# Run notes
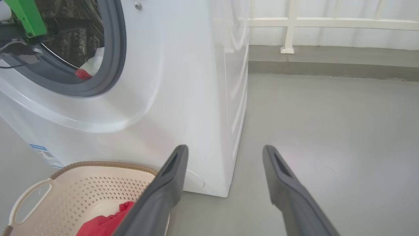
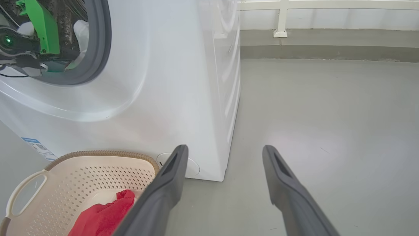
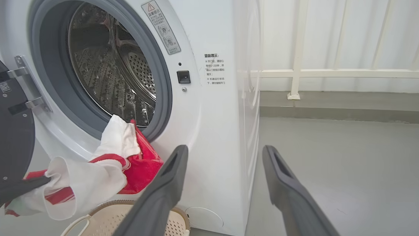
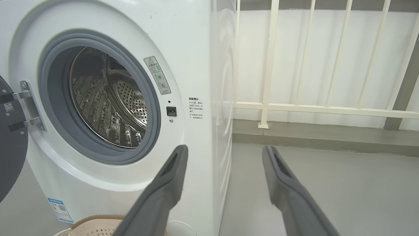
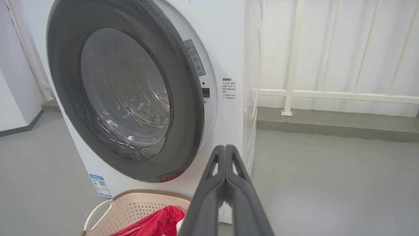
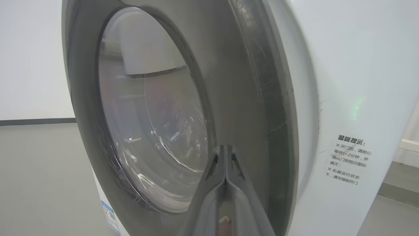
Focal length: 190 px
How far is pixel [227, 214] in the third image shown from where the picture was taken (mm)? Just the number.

447

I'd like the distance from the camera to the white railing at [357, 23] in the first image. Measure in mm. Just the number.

845

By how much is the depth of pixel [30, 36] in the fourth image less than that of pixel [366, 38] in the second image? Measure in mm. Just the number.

480

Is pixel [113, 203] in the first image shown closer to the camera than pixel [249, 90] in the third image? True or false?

false

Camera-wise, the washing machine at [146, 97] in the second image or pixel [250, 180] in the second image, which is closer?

washing machine at [146, 97] in the second image

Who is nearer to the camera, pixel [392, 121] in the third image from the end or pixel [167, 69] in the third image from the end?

pixel [167, 69] in the third image from the end

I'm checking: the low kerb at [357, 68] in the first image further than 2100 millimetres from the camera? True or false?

false

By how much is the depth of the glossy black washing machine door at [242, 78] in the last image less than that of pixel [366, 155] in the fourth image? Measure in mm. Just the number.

919

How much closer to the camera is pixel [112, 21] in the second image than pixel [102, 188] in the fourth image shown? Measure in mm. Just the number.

293

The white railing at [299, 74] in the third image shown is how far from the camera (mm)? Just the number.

1039

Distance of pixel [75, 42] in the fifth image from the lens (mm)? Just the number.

473

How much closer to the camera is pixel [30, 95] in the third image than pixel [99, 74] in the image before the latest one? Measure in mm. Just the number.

112

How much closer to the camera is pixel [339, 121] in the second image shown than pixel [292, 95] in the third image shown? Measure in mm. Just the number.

488

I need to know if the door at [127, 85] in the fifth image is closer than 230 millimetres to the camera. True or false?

false

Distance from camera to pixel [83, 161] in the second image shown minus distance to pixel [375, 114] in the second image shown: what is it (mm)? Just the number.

-149

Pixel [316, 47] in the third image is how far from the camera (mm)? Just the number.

1013

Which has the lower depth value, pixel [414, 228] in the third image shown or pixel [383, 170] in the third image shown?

pixel [414, 228] in the third image shown

